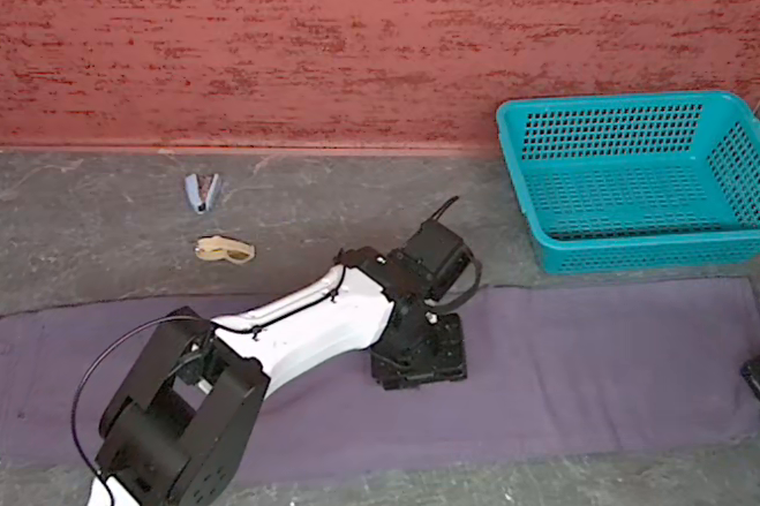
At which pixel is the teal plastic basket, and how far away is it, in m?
(649, 176), 1.214 m
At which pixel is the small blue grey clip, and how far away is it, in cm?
(198, 188), 117.1 cm
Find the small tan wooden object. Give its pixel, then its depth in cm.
(215, 247), 110.4 cm
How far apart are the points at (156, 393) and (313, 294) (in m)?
0.158
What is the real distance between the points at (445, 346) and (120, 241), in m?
0.486
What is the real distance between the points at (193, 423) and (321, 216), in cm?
61.3
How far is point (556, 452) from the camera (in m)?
0.939
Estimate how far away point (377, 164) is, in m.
1.237
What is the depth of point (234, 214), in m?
1.170
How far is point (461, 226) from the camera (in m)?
1.163
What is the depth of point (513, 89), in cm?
117.5
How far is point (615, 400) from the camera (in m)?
0.985
